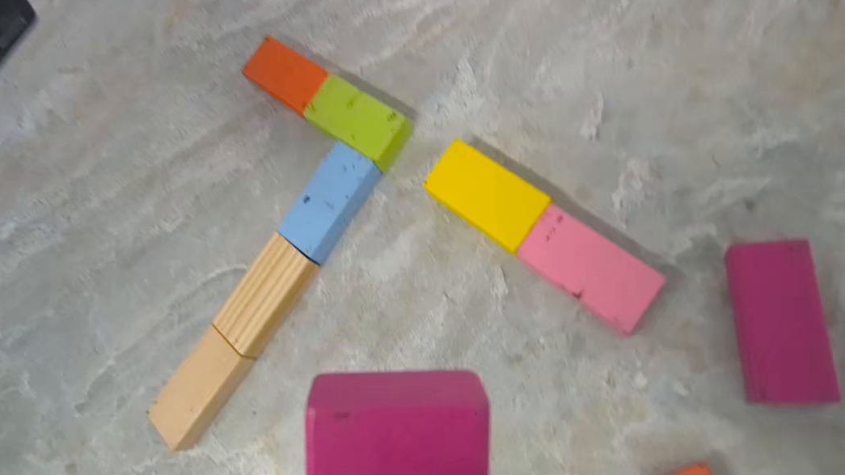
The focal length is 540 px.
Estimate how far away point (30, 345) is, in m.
0.36
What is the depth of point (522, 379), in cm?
25.7
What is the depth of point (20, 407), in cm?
34.9
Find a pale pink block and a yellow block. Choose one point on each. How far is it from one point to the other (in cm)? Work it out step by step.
Pale pink block: pixel (566, 252), depth ≈ 25.4 cm
Yellow block: pixel (496, 201), depth ≈ 27.3 cm
Difference in the image plane ≈ 3.8 cm
Depth difference = 27.3 - 25.4 = 1.9 cm
Total distance = √(difference in the image plane² + depth difference²) = √(3.8² + 1.9²) = 4.2 cm
